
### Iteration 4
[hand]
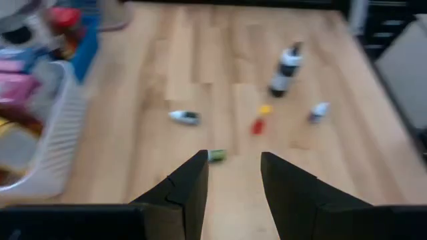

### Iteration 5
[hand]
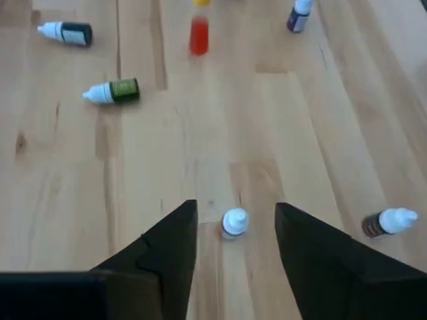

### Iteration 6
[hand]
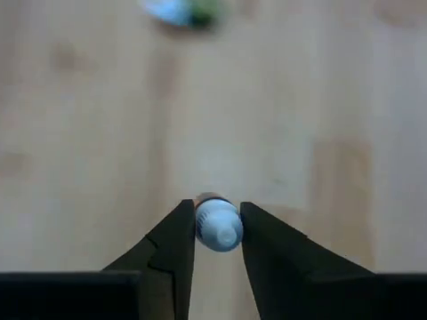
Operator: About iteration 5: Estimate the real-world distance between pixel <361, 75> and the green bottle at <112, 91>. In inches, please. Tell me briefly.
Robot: roughly 9.8 inches

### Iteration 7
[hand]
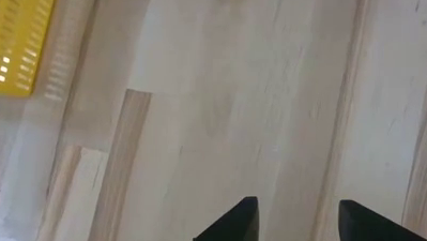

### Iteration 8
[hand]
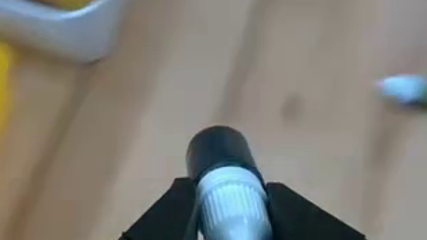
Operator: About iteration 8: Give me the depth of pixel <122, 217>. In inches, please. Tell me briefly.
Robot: It's 10.9 inches away.
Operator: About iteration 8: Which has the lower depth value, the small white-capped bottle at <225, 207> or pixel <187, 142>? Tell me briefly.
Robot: The small white-capped bottle at <225, 207>.
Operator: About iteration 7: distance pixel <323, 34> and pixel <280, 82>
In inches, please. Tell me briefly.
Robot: I'd say 1.9 inches.
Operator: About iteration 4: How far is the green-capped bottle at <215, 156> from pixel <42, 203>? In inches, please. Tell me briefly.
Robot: Looks like 9.9 inches.
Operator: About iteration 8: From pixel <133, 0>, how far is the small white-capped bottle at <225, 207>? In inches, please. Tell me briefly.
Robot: Close to 10.0 inches.
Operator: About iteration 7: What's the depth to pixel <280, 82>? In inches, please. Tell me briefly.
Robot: It's roughly 9.8 inches from the lens.
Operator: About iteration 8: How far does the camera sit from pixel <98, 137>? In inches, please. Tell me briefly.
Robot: 11.4 inches.
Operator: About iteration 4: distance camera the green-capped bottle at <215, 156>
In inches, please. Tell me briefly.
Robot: Around 13.1 inches.
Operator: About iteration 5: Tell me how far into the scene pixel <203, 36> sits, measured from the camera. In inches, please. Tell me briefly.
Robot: I'd say 10.9 inches.
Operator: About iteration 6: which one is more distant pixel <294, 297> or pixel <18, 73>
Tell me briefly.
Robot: Pixel <18, 73> is further.
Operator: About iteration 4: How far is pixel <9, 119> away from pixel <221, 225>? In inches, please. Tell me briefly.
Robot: About 11.0 inches.
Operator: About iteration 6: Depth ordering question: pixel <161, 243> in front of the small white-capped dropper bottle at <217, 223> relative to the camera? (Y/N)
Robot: Y
